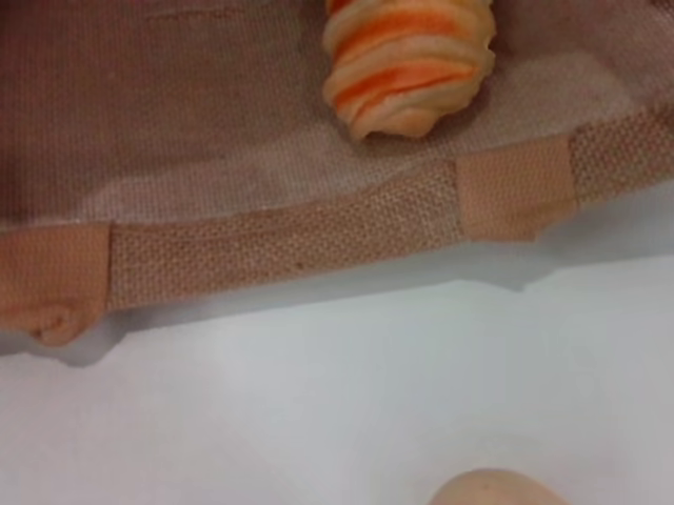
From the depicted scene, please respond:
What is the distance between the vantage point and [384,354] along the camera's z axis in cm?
22.4

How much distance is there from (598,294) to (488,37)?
0.334 ft

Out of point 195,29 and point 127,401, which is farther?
point 195,29

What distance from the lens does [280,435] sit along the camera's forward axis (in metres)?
0.211

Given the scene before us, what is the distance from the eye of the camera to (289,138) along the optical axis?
0.245m

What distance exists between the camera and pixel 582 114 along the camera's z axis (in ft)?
0.735

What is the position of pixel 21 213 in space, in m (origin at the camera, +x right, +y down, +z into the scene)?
(-0.114, -0.015, 0.228)

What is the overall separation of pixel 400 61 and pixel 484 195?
5.3cm

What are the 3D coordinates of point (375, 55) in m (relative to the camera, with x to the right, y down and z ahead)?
(0.011, -0.067, 0.216)

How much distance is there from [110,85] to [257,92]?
57 millimetres

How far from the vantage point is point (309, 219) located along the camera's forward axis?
224 millimetres

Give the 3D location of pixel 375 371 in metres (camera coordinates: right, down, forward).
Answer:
(0.011, 0.041, 0.221)

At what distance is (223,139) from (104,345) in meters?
0.087

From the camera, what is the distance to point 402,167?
0.754ft

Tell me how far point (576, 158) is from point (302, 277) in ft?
0.326

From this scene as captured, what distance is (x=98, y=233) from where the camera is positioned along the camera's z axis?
0.220 metres

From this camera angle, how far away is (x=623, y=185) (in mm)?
208

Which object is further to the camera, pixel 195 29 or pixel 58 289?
pixel 195 29

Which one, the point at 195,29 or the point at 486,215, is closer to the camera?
the point at 486,215

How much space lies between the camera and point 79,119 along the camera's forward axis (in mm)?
245

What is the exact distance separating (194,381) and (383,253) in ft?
0.254
